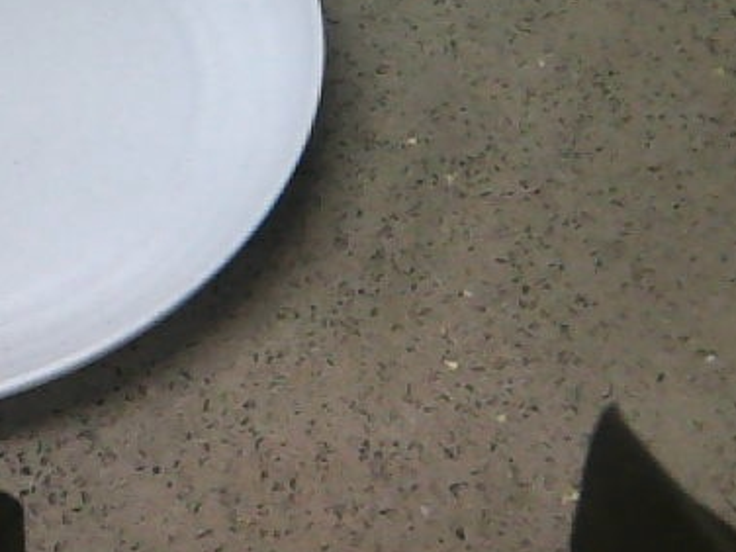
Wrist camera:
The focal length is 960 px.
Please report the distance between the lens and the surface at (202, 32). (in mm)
The depth is 296 mm.
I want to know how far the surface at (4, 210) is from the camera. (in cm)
Looks like 26.6 cm.
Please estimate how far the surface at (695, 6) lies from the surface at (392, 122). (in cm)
~11.4 cm
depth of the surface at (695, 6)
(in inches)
It's 13.1 in away.
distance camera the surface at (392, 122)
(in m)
It's roughly 0.296 m from the lens.
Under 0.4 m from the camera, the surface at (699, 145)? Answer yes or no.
Yes.
